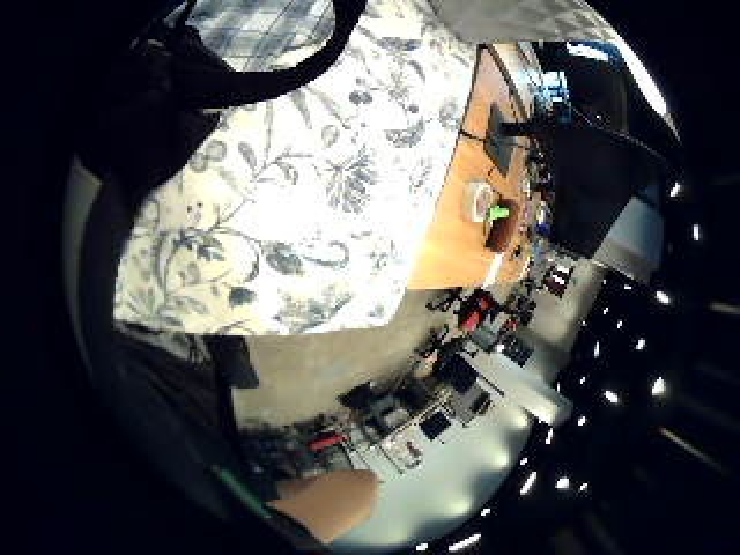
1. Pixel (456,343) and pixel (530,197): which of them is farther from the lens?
pixel (456,343)
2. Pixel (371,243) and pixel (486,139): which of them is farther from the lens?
pixel (486,139)
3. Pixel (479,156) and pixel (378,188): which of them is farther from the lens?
pixel (479,156)
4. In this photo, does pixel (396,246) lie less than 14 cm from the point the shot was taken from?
no
